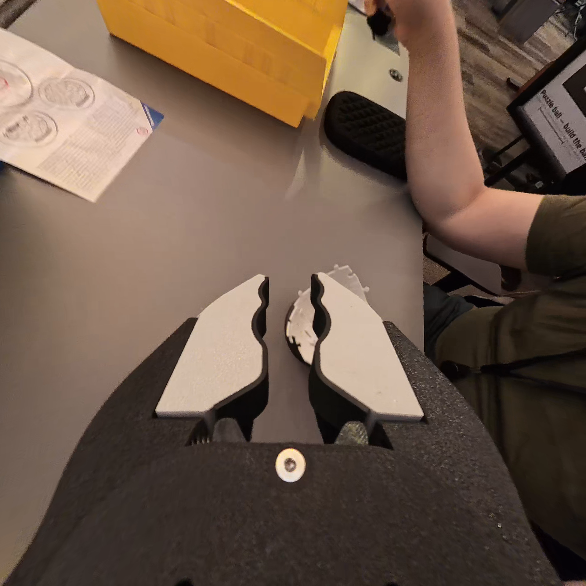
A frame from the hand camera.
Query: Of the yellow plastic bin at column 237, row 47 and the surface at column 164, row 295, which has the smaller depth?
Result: surface at column 164, row 295
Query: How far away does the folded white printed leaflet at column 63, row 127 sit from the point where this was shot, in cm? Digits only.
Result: 26.2
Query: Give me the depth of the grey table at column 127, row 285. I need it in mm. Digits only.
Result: 240
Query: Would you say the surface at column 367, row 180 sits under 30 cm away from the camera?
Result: Nope.
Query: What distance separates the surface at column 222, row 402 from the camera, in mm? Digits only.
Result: 65
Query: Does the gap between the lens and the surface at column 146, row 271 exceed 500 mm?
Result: Nope.
